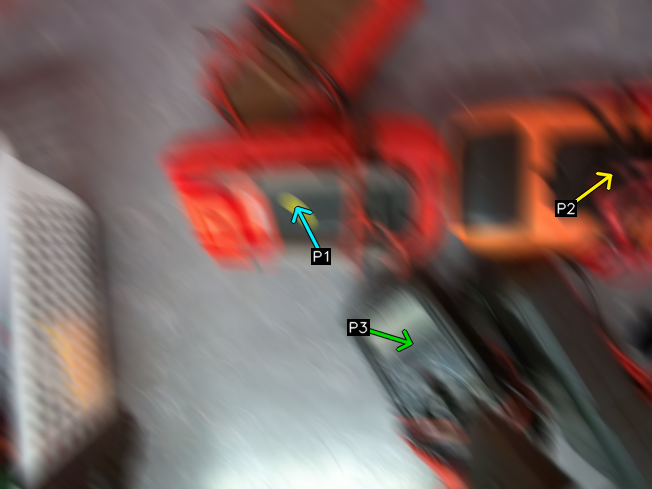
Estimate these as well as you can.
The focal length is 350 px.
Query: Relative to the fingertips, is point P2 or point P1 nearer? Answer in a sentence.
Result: Closer one's point P1.
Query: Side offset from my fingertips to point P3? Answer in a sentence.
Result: It's 0.071 metres to the right.
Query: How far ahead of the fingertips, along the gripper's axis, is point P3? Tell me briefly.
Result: Around 0.101 metres forward.
